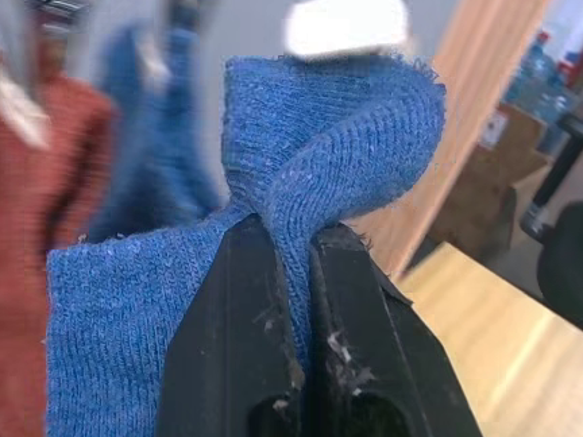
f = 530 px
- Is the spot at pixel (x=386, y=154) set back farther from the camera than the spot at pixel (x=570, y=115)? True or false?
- False.
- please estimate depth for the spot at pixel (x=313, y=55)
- 10.7 centimeters.
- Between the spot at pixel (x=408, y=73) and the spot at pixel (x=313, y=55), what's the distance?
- 1.9 centimeters.
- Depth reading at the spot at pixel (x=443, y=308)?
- 42.9 centimeters.
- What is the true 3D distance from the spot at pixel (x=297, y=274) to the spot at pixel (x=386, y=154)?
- 2.9 centimeters.
